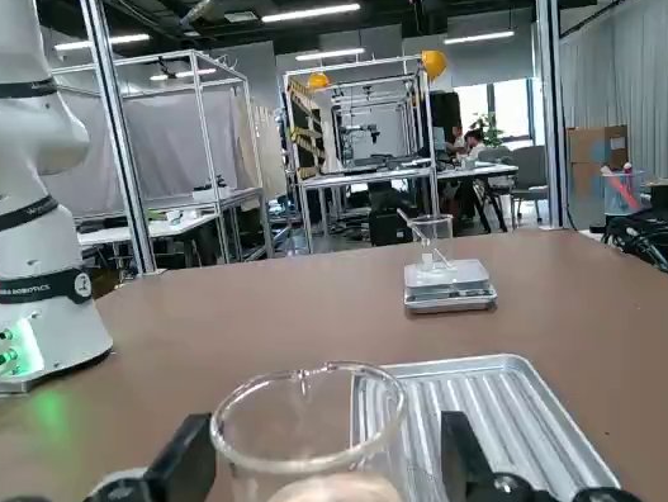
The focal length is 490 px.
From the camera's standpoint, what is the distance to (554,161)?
124.0cm

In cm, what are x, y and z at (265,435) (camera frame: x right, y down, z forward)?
(-2.3, 6.4, 17.1)

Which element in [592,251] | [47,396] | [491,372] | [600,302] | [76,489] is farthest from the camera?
[592,251]

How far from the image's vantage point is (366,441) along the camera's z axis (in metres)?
0.14

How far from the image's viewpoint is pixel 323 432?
18.3 cm

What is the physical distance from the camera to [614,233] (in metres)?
1.05

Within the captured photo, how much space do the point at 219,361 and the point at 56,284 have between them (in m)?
0.26

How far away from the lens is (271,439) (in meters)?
0.17

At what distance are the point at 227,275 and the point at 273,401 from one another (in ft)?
3.59

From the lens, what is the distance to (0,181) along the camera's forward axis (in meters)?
0.64

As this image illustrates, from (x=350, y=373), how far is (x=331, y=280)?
2.892 feet

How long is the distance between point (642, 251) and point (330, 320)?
0.63 metres

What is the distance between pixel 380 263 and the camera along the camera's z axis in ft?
3.81

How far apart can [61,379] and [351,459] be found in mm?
712

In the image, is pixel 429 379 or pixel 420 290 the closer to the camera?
pixel 429 379

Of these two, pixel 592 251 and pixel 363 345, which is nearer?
pixel 363 345

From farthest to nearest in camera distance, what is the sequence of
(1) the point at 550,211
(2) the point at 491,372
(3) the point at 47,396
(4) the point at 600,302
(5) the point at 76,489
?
(1) the point at 550,211, (4) the point at 600,302, (3) the point at 47,396, (2) the point at 491,372, (5) the point at 76,489

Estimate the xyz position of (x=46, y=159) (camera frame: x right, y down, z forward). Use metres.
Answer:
(-0.395, -0.127, 0.691)

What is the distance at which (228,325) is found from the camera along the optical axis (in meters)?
0.86

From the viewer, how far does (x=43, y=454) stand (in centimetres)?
52.4

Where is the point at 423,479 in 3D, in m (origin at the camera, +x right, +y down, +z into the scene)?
(0.071, 0.181, 0.383)

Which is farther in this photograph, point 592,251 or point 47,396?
point 592,251

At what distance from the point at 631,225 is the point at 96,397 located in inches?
40.68
